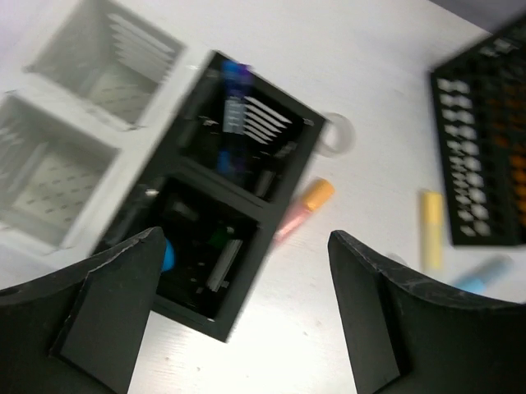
Range to the white slotted organizer @ x=74, y=123, in inches?
8.2 inches.
Is the black two-compartment organizer box @ x=222, y=213 less than 7.3 inches from where the fingers end? (yes/no)
Yes.
So is the white slotted organizer @ x=74, y=123 left of the fingers, or right of them?
Left.
